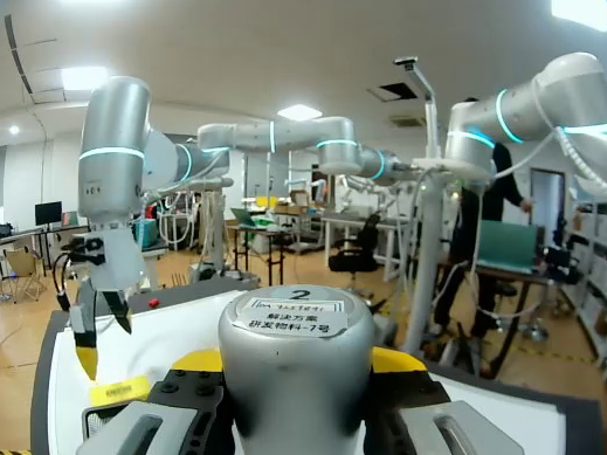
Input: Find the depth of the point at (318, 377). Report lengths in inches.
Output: 2.3 inches.
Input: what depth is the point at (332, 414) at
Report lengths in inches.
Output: 2.4 inches.
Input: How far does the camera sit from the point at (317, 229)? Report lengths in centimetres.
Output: 508.6 centimetres.
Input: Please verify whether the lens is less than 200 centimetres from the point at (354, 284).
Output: No.
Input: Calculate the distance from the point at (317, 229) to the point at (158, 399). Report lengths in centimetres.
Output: 504.4 centimetres.
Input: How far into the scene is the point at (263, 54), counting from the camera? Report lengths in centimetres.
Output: 222.0 centimetres.
